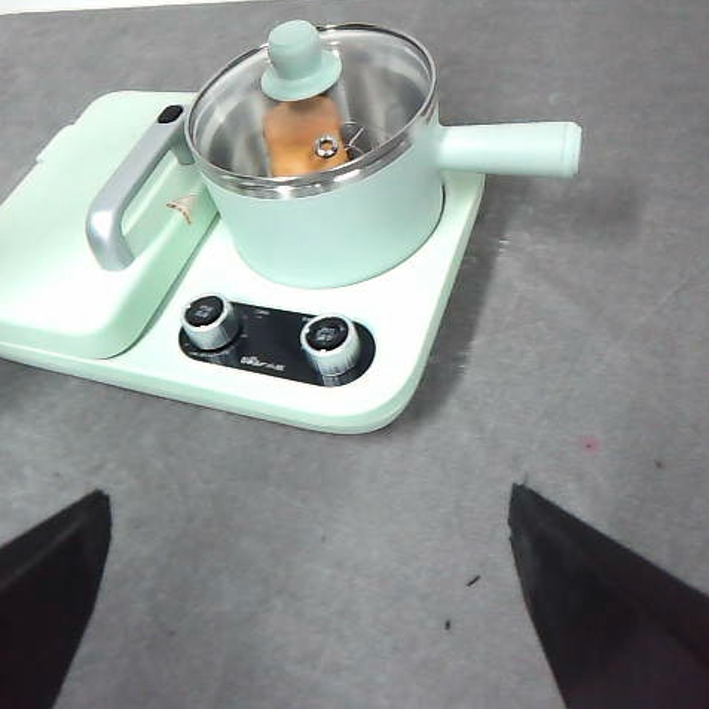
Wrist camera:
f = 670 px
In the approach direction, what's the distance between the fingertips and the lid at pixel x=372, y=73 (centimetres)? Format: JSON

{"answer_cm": 38.0}

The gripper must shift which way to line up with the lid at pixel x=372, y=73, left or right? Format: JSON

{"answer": "right"}

